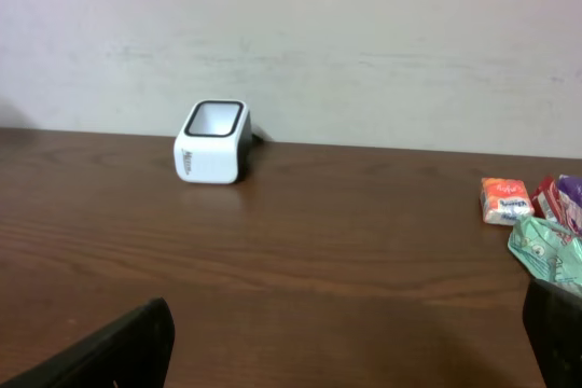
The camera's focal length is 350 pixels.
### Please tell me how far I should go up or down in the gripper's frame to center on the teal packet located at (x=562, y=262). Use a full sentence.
The up/down move of the end effector in its own frame that lines it up with the teal packet located at (x=562, y=262) is 4.7in down.

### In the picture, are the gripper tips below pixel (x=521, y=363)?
No.

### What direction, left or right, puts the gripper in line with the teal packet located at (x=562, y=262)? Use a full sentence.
The teal packet located at (x=562, y=262) is positioned to the gripper's right.

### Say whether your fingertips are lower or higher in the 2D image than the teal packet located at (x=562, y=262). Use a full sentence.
The fingertips are lower in the 2D image.

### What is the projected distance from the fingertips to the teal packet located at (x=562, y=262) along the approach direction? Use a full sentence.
Projected onto the approach axis, the distance from the fingertips to the teal packet located at (x=562, y=262) comes to 7.6in.

